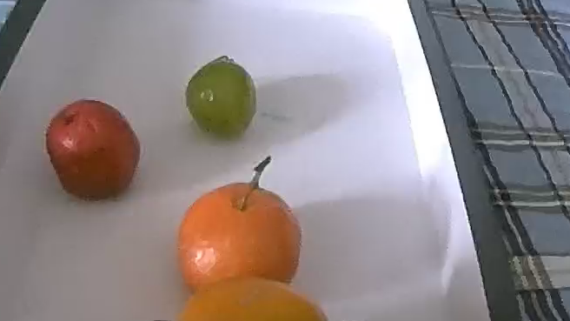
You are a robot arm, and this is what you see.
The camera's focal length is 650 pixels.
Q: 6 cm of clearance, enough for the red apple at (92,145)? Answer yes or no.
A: Yes
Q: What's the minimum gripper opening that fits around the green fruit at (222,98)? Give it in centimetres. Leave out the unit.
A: 3
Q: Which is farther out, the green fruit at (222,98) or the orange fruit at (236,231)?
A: green fruit
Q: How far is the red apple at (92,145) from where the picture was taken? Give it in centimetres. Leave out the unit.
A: 21
